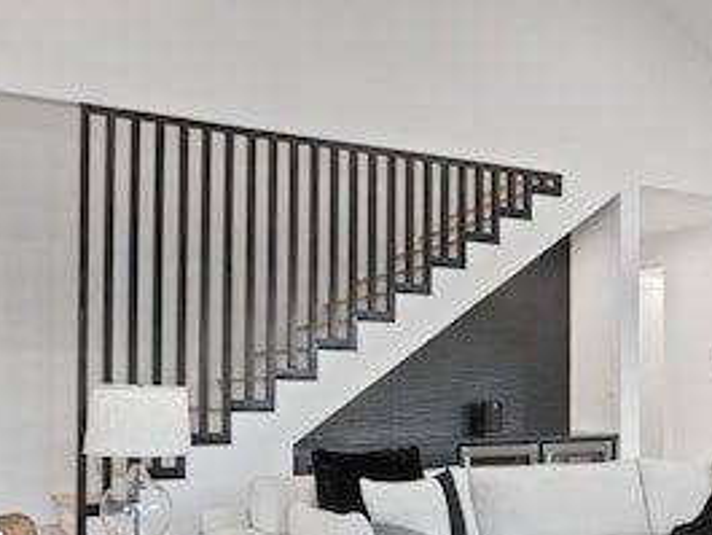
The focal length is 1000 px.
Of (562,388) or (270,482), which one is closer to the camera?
(270,482)

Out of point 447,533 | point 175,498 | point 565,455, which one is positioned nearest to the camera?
point 447,533

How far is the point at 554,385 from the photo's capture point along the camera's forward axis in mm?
7125

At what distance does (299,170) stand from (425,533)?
2975mm

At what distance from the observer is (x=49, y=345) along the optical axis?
6777 millimetres

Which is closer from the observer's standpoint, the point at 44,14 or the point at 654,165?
the point at 44,14

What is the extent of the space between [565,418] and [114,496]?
400cm

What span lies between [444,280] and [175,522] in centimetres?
209

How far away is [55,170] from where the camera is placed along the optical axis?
6.59 metres

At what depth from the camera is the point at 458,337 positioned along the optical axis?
269 inches

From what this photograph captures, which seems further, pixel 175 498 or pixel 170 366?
pixel 170 366

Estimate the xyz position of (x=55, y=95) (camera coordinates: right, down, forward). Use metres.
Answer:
(-1.42, -0.81, 5.31)

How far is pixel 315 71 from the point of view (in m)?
5.95

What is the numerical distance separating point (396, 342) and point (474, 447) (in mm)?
947

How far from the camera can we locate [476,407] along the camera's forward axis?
6.77m

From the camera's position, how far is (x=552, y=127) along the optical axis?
6.58 metres

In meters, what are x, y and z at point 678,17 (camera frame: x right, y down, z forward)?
(2.27, -1.76, 6.96)

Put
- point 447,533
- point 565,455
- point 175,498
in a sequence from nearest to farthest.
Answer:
1. point 447,533
2. point 175,498
3. point 565,455

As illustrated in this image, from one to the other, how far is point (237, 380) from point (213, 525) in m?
2.44

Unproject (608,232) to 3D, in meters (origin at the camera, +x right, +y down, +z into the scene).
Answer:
(1.76, -0.25, 6.81)

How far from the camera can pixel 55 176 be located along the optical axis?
6608mm

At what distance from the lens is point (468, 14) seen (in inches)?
252

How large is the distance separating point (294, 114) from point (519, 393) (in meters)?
2.54
